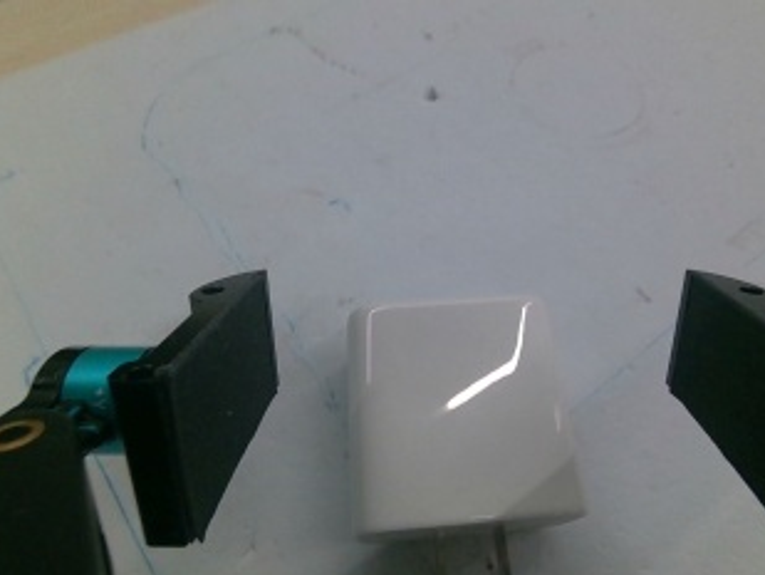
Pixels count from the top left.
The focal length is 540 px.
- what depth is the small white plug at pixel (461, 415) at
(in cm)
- Somewhere near 11.2 centimetres.
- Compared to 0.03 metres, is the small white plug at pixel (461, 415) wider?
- yes
